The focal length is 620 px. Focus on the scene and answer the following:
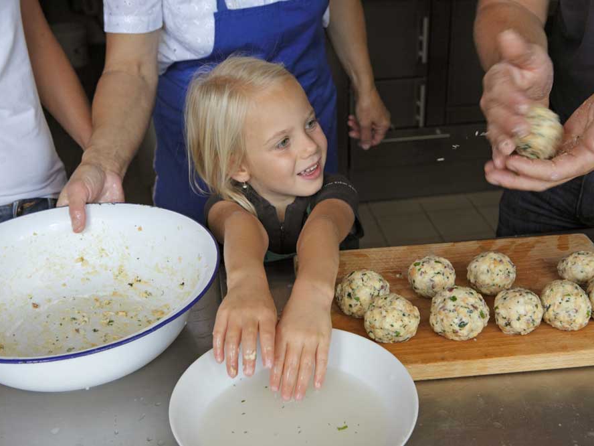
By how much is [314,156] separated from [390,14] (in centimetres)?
193

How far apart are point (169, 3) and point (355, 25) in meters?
0.57

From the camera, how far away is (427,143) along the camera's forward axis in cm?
340

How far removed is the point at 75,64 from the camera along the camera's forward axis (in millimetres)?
3556

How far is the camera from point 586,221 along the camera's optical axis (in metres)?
1.42

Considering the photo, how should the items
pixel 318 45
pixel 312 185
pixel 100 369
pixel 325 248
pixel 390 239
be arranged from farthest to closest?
pixel 390 239 > pixel 318 45 > pixel 312 185 > pixel 325 248 > pixel 100 369

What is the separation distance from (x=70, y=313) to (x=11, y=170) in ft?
1.18

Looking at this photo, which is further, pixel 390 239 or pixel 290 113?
pixel 390 239

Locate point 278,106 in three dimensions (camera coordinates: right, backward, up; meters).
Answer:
(-0.04, -1.30, 0.24)

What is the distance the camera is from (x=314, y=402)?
0.90 m

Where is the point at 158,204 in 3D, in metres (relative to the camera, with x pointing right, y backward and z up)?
(-0.40, -1.78, 0.05)

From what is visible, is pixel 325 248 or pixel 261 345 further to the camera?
pixel 325 248

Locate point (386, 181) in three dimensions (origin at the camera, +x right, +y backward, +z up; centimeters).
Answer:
(50, -344, 23)

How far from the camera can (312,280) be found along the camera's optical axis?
1.00 m

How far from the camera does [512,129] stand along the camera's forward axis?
3.36ft

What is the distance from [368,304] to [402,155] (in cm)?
237

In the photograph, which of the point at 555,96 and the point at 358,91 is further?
the point at 358,91

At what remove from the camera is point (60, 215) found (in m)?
1.21

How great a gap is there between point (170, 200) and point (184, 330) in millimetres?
694

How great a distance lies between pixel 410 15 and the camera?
118 inches

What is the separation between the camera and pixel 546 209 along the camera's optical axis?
1.47 m

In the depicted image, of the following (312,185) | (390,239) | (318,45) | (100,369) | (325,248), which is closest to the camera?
(100,369)

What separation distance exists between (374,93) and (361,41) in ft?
0.48
